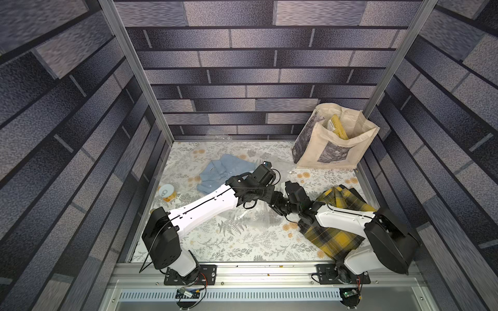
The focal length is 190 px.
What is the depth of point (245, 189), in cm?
55.1
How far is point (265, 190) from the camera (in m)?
0.701
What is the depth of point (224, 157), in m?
1.142
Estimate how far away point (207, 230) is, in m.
0.871
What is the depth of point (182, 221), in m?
0.445
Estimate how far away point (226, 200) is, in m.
0.513
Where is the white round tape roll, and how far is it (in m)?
(166, 190), 0.934 m
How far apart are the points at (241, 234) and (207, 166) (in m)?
0.439
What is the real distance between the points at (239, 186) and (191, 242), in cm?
46.8
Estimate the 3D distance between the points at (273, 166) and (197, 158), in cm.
46.1
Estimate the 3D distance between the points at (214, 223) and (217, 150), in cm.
46.4
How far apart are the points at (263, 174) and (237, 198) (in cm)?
11.6
